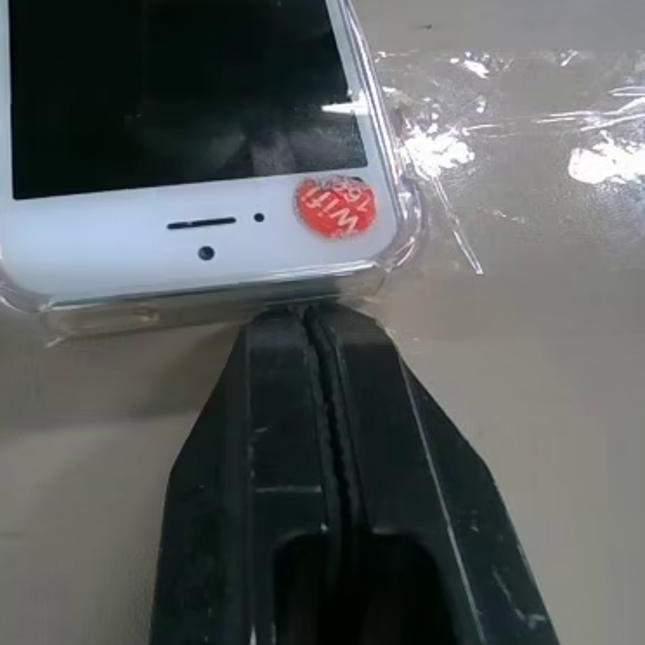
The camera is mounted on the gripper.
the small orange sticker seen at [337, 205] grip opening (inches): 0.4
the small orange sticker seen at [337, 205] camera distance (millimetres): 95
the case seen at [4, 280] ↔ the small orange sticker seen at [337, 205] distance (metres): 0.046
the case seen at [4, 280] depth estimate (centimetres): 8.9
